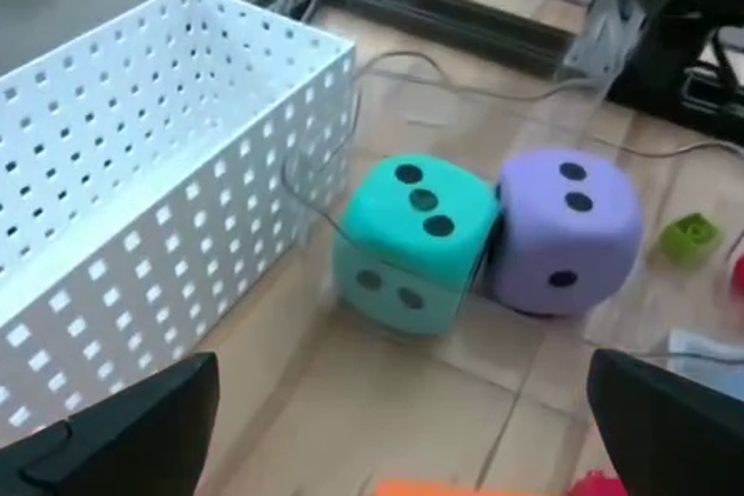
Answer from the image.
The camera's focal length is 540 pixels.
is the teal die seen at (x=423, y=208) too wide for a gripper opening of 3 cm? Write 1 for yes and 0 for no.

1

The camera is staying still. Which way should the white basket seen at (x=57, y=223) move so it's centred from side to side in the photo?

right

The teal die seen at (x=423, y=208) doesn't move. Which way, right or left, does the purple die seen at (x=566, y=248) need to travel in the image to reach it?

left

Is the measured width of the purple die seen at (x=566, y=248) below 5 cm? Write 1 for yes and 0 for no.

0

